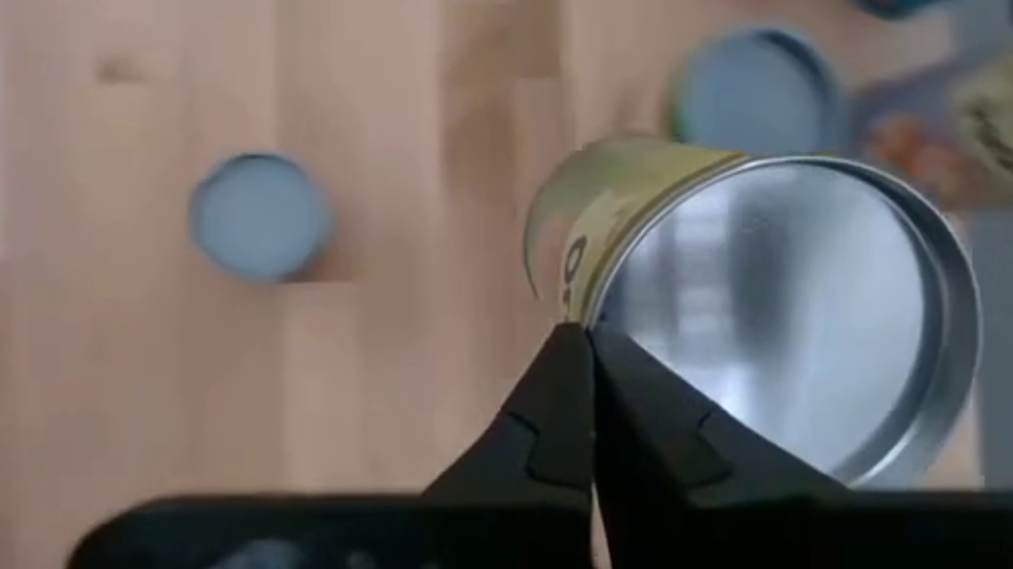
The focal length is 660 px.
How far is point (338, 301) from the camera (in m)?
0.39
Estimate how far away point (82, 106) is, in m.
0.35
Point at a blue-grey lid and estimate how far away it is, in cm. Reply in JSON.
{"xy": [261, 208], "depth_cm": 32.5}
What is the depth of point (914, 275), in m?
0.14
